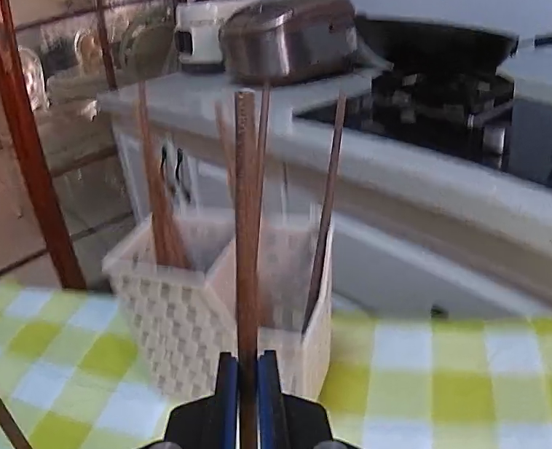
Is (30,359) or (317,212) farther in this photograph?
(317,212)

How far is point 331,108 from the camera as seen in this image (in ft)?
2.551

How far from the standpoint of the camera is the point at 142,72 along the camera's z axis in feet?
4.921

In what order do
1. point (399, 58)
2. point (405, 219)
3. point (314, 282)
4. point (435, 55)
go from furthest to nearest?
point (399, 58)
point (435, 55)
point (405, 219)
point (314, 282)

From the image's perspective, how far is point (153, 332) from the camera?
323 mm

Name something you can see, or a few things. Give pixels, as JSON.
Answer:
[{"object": "red-framed glass door", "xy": [9, 54]}]

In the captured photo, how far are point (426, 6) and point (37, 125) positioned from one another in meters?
1.193

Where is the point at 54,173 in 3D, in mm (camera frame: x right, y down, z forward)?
(-737, -180, 1370)

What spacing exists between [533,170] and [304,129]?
1.155 feet

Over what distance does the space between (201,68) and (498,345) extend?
44.58 inches

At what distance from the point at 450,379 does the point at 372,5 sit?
3.438 ft

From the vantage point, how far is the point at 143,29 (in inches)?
56.74

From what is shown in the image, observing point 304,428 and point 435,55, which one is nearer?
point 304,428

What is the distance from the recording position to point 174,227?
1.170ft

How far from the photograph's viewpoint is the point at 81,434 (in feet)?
1.091

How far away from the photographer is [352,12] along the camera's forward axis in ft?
3.318

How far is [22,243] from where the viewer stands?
2202 millimetres

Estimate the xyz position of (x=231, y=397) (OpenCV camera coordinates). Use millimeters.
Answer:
(-10, 39, 97)
